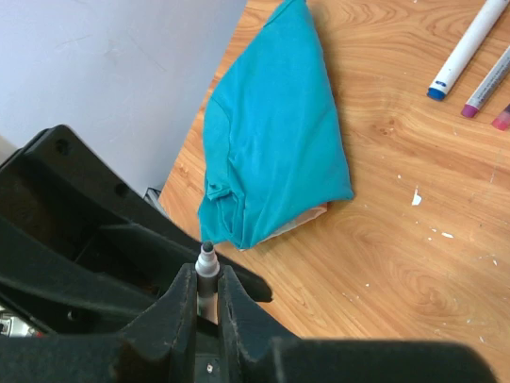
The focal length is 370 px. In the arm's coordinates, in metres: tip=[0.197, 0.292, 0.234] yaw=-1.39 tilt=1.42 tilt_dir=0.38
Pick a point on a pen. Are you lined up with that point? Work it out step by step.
Pen: at (206, 261)
Where the gripper would land if it went straight down: (442, 331)
Error right in the picture ≈ 0.016 m (measured parallel to the ground, though from here the point appears left of the landing spot)
Error up in the picture ≈ -0.001 m
Picture right, in the arm's axes = (cos(yaw), sin(yaw)) = (cos(-1.39), sin(-1.39)) = (0.180, -0.984)
Picture up, in the arm's axes = (-sin(yaw), cos(yaw)) = (0.984, 0.180)
Move = error right * picture right + error up * picture up = 0.016 * (0.180, -0.984) + (-0.001) * (0.984, 0.180) = (0.002, -0.016) m
Target = tip + move = (0.197, 0.292) + (0.002, -0.016) = (0.199, 0.276) m
Distance to move = sqrt(0.002^2 + (-0.016)^2) = 0.016 m
Lined up (within 0.02 m)? 0.016 < 0.02, so yes
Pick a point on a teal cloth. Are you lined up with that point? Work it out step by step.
Teal cloth: at (275, 141)
Where the gripper would land if it went straight down: (442, 331)
Error right in the picture ≈ -0.120 m
Error up in the picture ≈ 0.241 m
Picture right, in the arm's axes = (cos(yaw), sin(yaw)) = (cos(-1.39), sin(-1.39)) = (0.180, -0.984)
Picture up, in the arm's axes = (-sin(yaw), cos(yaw)) = (0.984, 0.180)
Move = error right * picture right + error up * picture up = -0.120 * (0.180, -0.984) + 0.241 * (0.984, 0.180) = (0.216, 0.161) m
Target = tip + move = (0.197, 0.292) + (0.216, 0.161) = (0.413, 0.453) m
Distance to move = sqrt(0.216^2 + 0.161^2) = 0.269 m
Lined up (within 0.02 m)? 0.269 >= 0.02, so no
